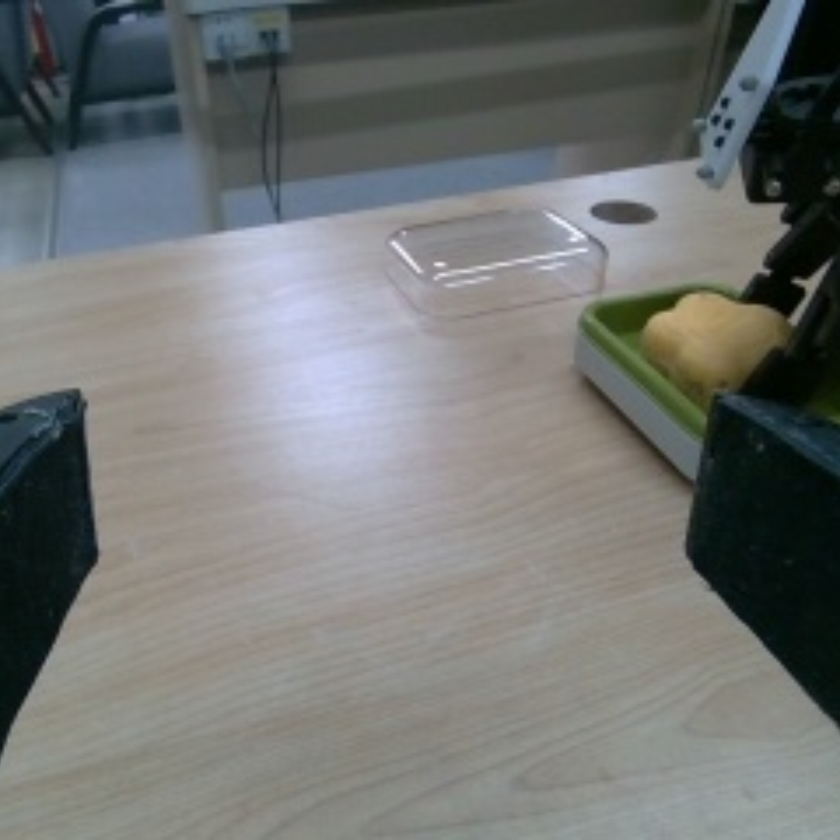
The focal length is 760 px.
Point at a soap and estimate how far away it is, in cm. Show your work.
Location: (715, 341)
Edge pixels: (666, 375), (748, 305)
Size in the image = √((748 − 666)² + (375 − 305)²) = 108 px
Real size ≈ 4.9 cm
Distance from the camera = focal length × real size / size in the image = 760 × 4.9 / 108 = 34.5 cm
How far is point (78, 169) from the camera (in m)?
2.563
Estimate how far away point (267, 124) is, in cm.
143.0
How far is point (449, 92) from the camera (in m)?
1.448
